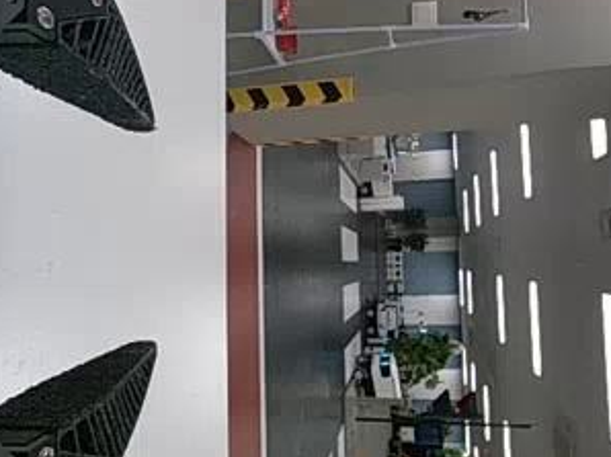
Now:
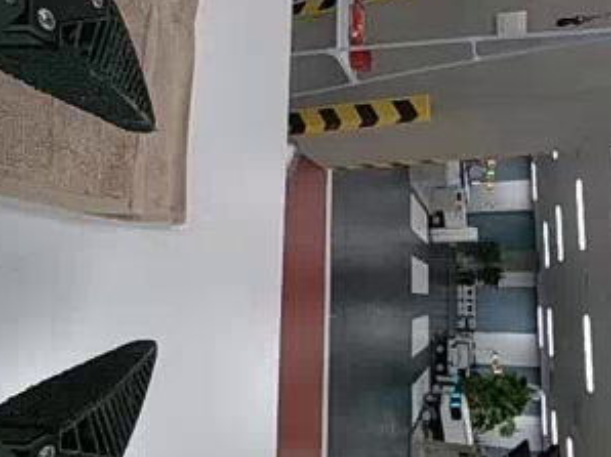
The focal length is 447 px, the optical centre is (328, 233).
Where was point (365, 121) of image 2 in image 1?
[293, 101]
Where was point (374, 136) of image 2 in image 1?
[301, 115]
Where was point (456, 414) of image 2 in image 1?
[385, 372]
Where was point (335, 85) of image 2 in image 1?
[262, 65]
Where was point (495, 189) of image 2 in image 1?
[419, 158]
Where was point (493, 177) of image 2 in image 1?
[417, 147]
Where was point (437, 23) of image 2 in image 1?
[358, 9]
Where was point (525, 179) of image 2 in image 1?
[447, 149]
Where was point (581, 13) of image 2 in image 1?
[480, 9]
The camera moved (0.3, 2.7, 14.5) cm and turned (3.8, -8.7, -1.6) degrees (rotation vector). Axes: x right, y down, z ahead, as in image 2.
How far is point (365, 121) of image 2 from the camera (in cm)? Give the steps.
Same point in image 1: (293, 101)
Lens distortion: small
Without the rotation = (293, 101) rotated by (-3.8, 8.7, 1.6) degrees = (364, 133)
Disparity in y = 133 - 121 = 12 px
Pixels from centre = 133 - 233 = -100 px
Depth = (focal length * move down - pixels from centre * move ahead) / disparity = (447 * 2.7 - (-100) * 14.5) / 12 = (1206.9 - (-1450)) / 12 = 2656.9 / 12 = 221.4 cm
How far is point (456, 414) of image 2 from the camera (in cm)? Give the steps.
Same point in image 1: (385, 372)
Lens distortion: small
Without the rotation = (385, 372) rotated by (-3.8, 8.7, 1.6) degrees = (454, 413)
Disparity in x = 454 - 456 = -2 px, too small to triangulate
Estimated depth: about 668.0 cm
